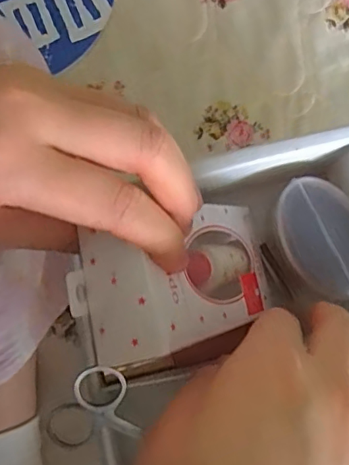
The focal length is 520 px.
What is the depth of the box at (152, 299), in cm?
24.0
